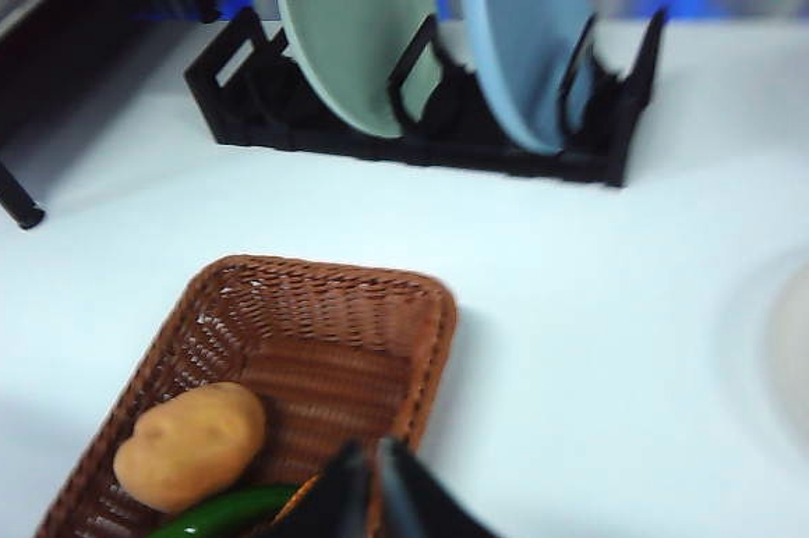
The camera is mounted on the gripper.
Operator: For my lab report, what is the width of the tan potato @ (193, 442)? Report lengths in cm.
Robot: 6.1 cm
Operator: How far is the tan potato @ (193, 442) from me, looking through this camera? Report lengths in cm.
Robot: 36.2 cm
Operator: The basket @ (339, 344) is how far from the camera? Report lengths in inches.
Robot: 18.3 in
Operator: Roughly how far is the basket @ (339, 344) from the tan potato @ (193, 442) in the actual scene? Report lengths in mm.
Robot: 141 mm
